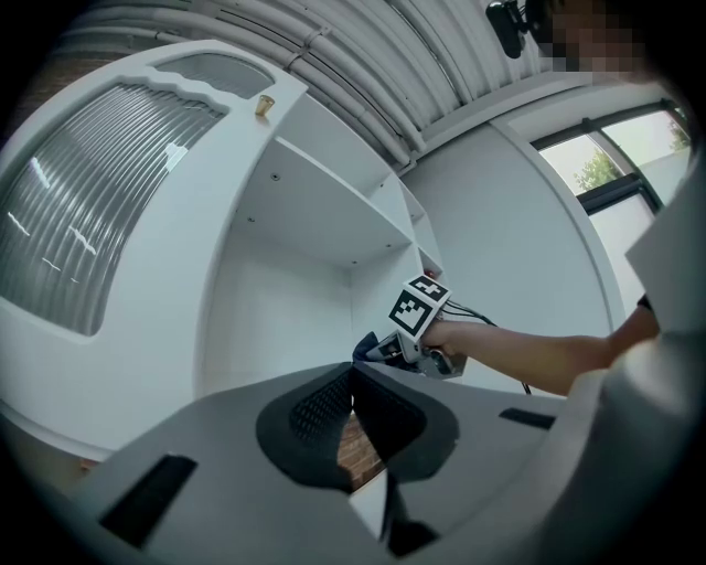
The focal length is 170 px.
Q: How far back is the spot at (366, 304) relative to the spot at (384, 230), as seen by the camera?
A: About 11.8cm
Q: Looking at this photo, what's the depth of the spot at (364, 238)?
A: About 40.9cm
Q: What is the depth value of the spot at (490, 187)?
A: About 78.0cm
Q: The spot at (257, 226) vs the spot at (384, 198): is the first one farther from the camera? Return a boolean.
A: False
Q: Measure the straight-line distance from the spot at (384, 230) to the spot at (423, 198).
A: About 100.6cm
